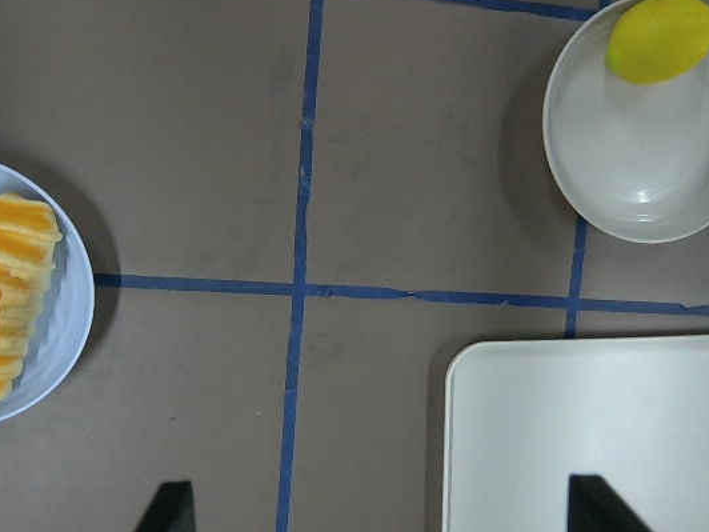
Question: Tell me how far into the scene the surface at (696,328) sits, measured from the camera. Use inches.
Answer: Measured from the camera, the surface at (696,328) is 22.1 inches away.

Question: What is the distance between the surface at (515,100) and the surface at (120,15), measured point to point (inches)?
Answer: Taking depth into account, the surface at (515,100) and the surface at (120,15) are 12.3 inches apart.

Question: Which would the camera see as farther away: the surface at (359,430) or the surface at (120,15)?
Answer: Depth comparison of the surface at (359,430) and the surface at (120,15): the farther is the surface at (359,430).

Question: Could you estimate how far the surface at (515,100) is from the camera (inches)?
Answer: Measured from the camera, the surface at (515,100) is 20.1 inches away.

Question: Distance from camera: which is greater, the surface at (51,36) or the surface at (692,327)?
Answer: Between the surface at (51,36) and the surface at (692,327), the one lying at greater depth is the surface at (692,327).

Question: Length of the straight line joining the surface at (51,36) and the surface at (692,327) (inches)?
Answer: A string stretched from the surface at (51,36) to the surface at (692,327) would measure 22.8 inches.

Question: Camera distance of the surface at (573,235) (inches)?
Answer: Relative to the camera, the surface at (573,235) sits at a depth of 20.9 inches.

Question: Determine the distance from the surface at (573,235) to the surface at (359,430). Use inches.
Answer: As the crow flies, the surface at (573,235) to the surface at (359,430) is 9.6 inches.

